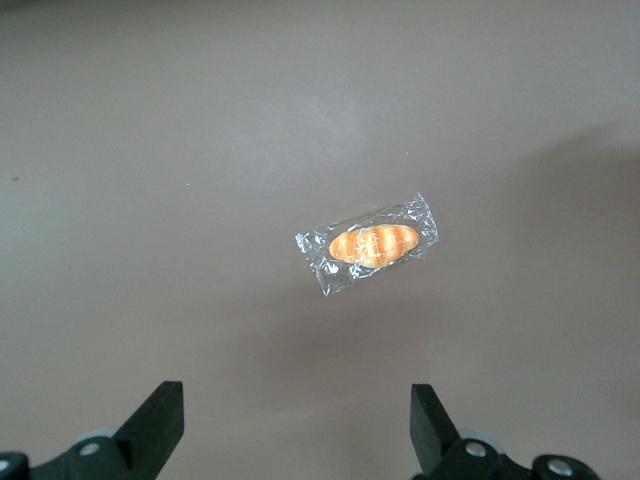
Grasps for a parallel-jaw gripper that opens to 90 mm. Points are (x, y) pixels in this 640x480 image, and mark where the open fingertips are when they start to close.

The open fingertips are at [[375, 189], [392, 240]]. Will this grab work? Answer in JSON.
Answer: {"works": false, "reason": "finger_hits_object"}

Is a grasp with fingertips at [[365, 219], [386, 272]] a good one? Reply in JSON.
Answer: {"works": true}

